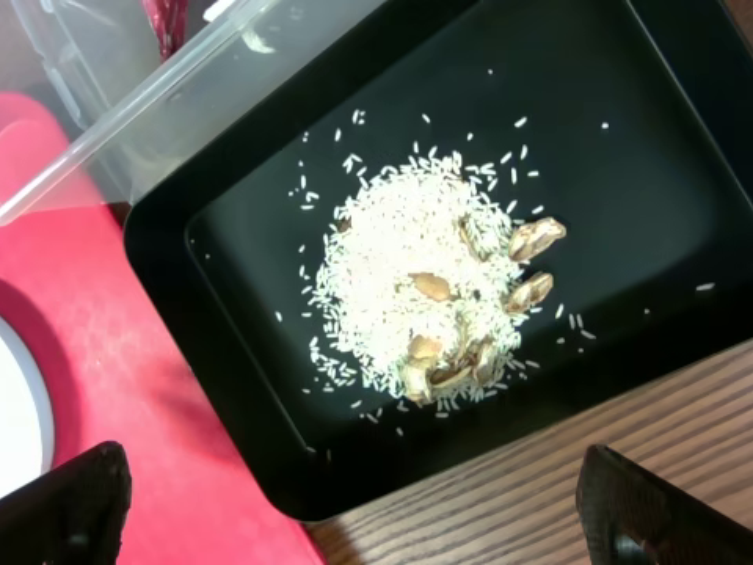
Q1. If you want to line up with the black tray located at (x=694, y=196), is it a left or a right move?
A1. Right.

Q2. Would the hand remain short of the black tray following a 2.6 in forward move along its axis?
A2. Yes.

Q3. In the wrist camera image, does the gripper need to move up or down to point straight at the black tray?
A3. Up.

